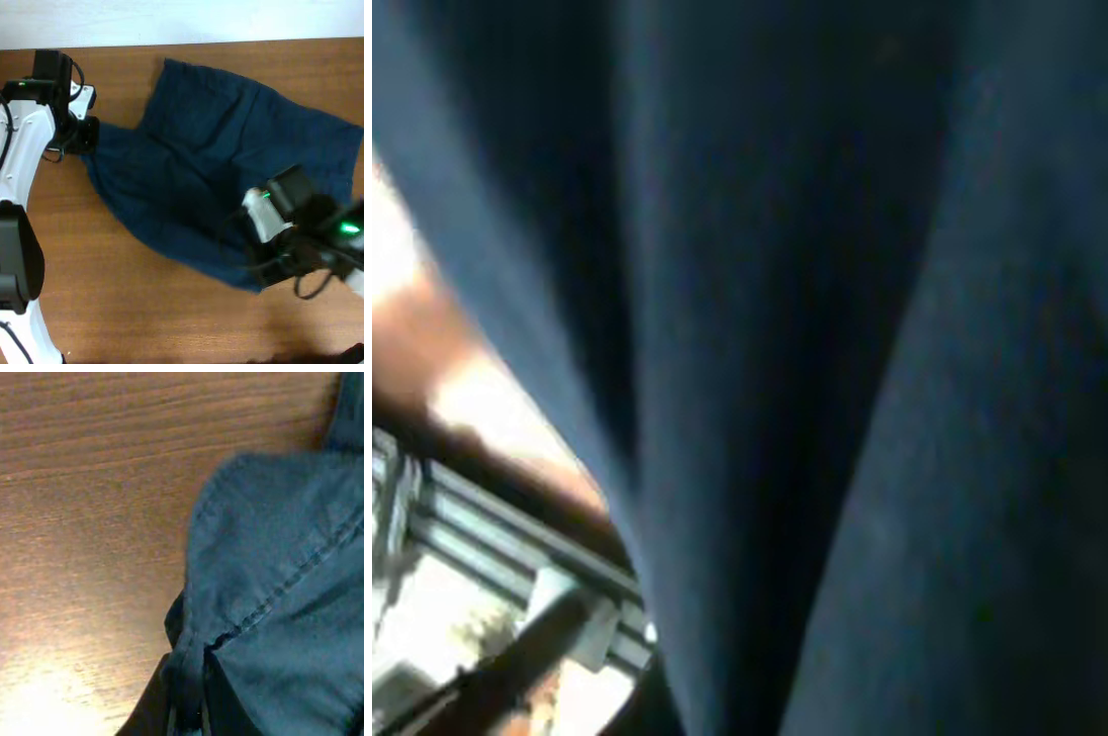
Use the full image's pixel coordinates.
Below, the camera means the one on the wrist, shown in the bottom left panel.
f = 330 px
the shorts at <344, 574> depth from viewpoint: 18cm
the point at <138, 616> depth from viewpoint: 19cm
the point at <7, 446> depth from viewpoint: 17cm
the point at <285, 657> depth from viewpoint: 19cm
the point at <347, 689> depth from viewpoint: 20cm
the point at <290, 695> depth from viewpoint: 19cm
